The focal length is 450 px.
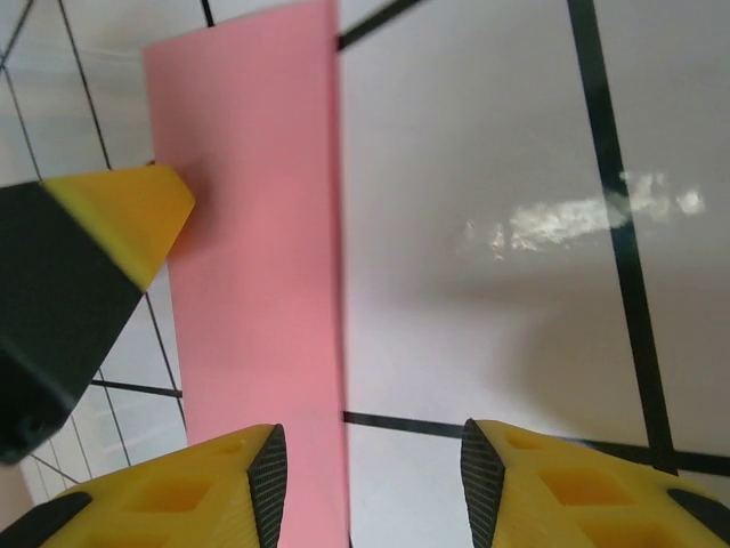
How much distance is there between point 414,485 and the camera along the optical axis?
12.8 cm

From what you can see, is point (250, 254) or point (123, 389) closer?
point (250, 254)

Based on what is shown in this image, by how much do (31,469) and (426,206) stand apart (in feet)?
2.09

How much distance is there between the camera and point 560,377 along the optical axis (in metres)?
0.09

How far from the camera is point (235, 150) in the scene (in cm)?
14.4

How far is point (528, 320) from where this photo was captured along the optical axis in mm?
95

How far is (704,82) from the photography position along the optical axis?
68 millimetres

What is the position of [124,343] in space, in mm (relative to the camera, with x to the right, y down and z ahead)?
(-131, 35, 244)

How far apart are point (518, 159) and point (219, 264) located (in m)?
0.12

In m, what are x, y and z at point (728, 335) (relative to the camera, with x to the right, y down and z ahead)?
(0.060, 0.009, 0.074)

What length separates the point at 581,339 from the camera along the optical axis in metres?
0.09

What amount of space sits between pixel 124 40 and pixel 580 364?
19.1cm

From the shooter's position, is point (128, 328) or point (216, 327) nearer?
point (216, 327)

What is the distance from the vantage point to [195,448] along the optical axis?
7.8 centimetres

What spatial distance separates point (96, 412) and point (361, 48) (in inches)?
12.24

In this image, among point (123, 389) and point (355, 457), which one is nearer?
point (355, 457)

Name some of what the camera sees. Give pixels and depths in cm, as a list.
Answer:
- paper (251, 251): 15.1 cm

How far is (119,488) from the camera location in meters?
0.07
